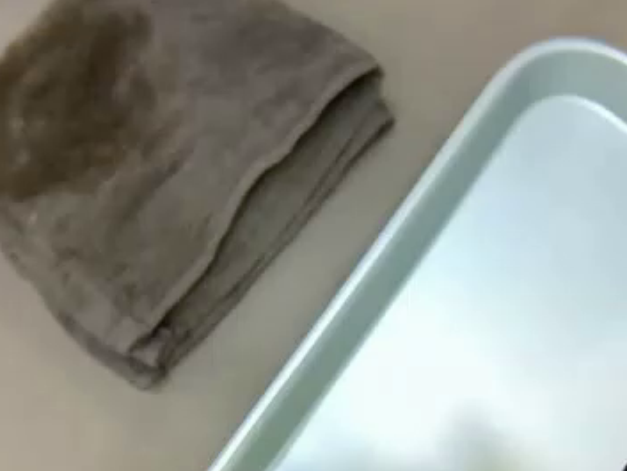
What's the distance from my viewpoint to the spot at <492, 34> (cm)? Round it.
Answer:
28
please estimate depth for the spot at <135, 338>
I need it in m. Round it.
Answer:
0.23
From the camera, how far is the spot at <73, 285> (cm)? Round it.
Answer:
23
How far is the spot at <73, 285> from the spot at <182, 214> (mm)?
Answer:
50
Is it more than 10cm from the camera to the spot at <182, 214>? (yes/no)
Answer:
Yes
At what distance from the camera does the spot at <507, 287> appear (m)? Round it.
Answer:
0.25
